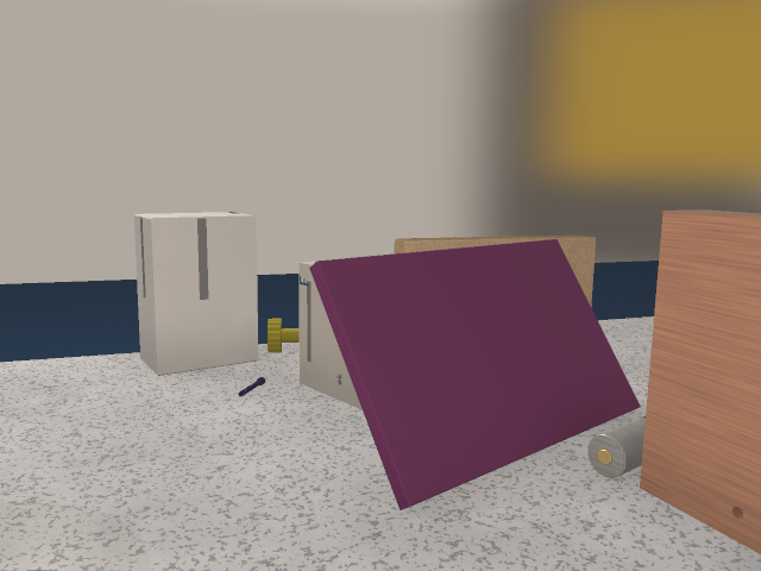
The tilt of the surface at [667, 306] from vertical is 0°.
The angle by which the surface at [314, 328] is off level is 90°.
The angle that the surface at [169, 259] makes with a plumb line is 0°.
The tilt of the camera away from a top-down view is 80°.
